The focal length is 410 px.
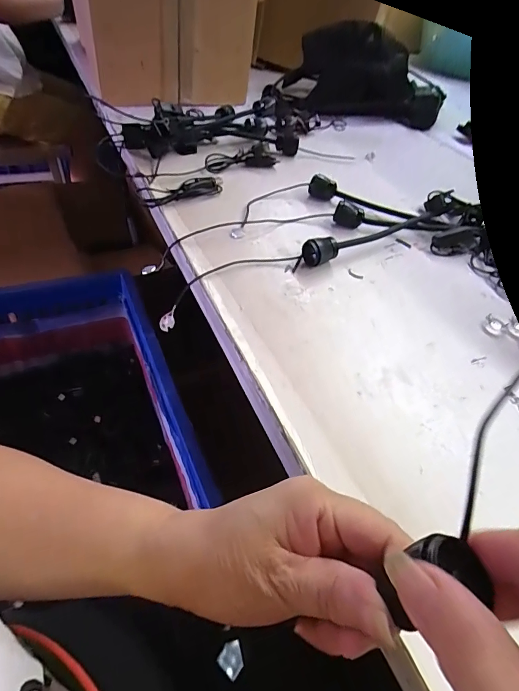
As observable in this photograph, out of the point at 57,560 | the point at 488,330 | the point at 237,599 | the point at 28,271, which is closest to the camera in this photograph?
the point at 237,599

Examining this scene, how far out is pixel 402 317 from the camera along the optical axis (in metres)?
0.40

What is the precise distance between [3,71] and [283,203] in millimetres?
1183

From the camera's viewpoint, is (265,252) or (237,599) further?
(265,252)

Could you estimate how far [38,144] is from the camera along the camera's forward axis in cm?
131.8

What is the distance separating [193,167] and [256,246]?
19.1 cm

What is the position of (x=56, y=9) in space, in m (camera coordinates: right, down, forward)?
(-0.537, -0.887, 1.084)

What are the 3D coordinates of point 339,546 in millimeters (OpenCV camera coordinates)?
(34, 85, 173)

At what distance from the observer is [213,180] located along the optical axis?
536mm

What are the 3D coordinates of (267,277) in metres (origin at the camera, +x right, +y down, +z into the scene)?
(0.008, -0.069, 0.415)

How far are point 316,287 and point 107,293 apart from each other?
640mm

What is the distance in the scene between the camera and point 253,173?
573 millimetres

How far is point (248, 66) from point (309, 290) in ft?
2.00

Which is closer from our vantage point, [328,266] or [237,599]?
[237,599]

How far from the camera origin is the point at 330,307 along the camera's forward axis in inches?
15.60

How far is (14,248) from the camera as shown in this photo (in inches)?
56.66

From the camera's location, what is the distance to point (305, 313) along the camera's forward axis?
0.39 meters

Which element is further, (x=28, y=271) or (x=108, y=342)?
(x=28, y=271)

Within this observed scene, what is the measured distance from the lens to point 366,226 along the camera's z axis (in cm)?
49.8

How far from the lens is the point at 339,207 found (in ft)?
1.60

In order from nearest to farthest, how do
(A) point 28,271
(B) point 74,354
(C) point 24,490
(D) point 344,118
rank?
(C) point 24,490
(D) point 344,118
(B) point 74,354
(A) point 28,271

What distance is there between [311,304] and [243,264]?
0.08m

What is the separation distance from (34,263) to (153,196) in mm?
1218
